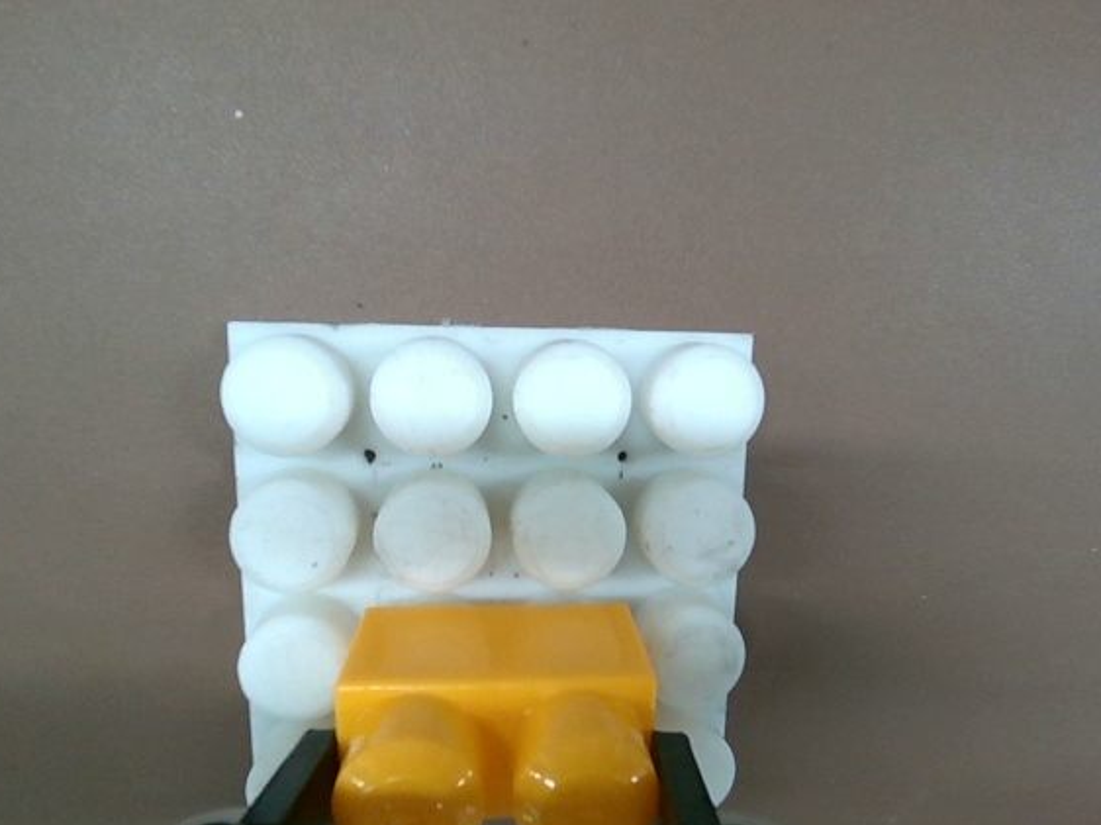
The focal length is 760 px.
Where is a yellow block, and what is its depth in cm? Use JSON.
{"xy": [478, 710], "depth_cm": 14.7}
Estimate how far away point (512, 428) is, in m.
0.181
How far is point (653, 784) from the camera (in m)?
0.137
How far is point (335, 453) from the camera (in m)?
0.182
